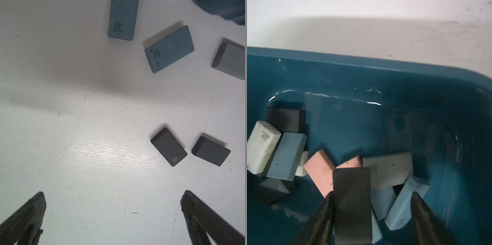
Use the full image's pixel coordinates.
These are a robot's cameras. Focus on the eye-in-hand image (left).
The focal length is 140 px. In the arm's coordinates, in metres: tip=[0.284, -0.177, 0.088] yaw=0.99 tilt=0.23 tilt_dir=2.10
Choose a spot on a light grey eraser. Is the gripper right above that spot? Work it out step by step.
Light grey eraser: at (235, 58)
Spot straight below the gripper: (108, 146)
Gap right in the picture ≈ 0.137 m
Gap up in the picture ≈ 0.094 m
Picture right, in the arm's axes = (cos(yaw), sin(yaw)) = (cos(0.99), sin(0.99)) = (0.549, 0.836)
Picture up, in the arm's axes = (-sin(yaw), cos(yaw)) = (-0.836, 0.549)
Move = gap right × picture right + gap up × picture up = 0.137 × (0.549, 0.836) + 0.094 × (-0.836, 0.549) = (-0.003, 0.166) m
New position = tip + move = (0.284, -0.177) + (-0.003, 0.166) = (0.281, -0.011) m
Distance to move = √((-0.003)² + 0.166²) = 0.166 m
Lined up (within 0.02 m)? 0.166 ≥ 0.02, so no
